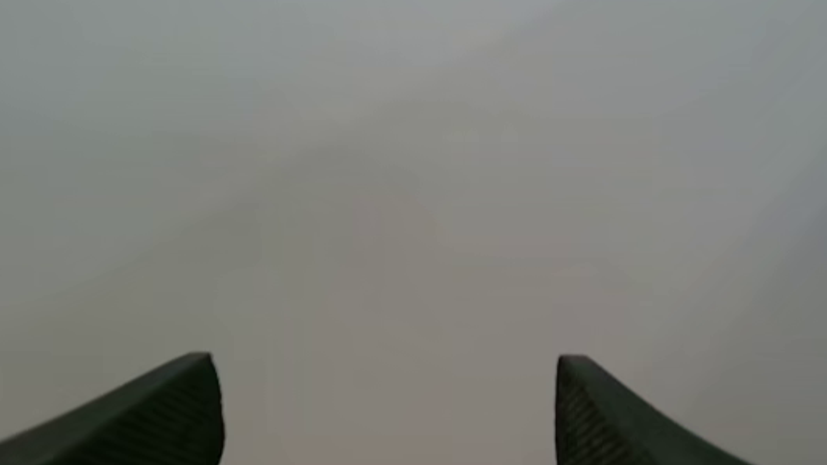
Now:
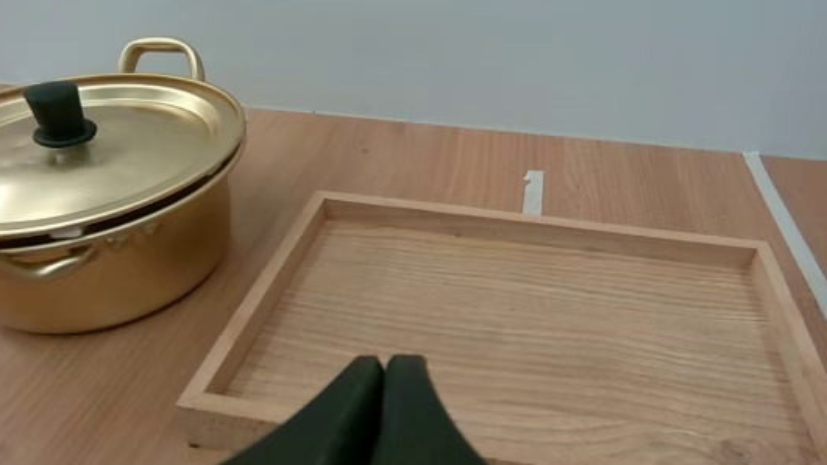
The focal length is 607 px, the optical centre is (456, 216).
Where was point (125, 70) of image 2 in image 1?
out of view
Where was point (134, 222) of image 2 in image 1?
out of view
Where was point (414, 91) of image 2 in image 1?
out of view
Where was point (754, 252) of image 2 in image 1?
out of view
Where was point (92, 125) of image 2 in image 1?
out of view
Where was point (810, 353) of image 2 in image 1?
out of view
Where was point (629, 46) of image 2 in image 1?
[414, 439]
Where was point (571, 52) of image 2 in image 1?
[360, 444]
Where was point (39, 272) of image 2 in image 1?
out of view
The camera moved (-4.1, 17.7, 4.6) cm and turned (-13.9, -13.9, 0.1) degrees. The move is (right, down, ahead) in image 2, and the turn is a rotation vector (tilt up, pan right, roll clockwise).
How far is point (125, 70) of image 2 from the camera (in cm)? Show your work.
Match in image 1: out of view, so can't triangulate
Estimated depth ~ 37.9 cm
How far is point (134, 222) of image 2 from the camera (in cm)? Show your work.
Match in image 1: out of view, so can't triangulate
Estimated depth ~ 26.0 cm
